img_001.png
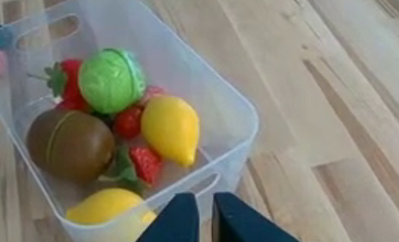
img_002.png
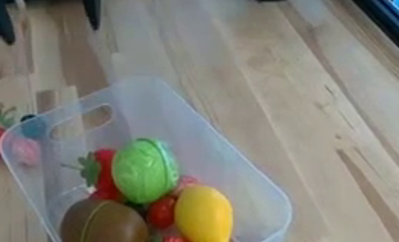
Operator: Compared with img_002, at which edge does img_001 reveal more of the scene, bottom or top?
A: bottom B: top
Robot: A
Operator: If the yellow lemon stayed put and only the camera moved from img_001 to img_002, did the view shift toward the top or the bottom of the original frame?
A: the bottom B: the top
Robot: B
